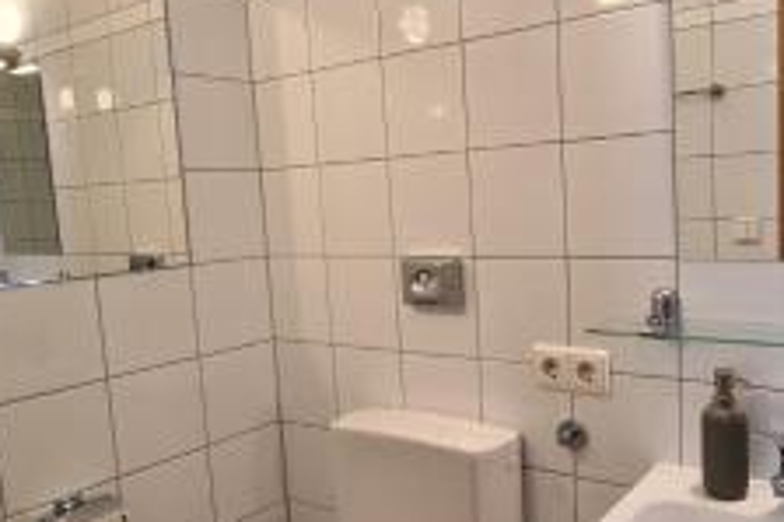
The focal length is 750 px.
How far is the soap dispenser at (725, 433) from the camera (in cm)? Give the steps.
Opposite edges: (725, 367), (725, 501)
Actual size ≈ 20.7 cm
Apparent size = 501 - 367 = 134 px
Distance = focal length * actual size / apparent size = 750 * 20.7 / 134 = 115.9 cm
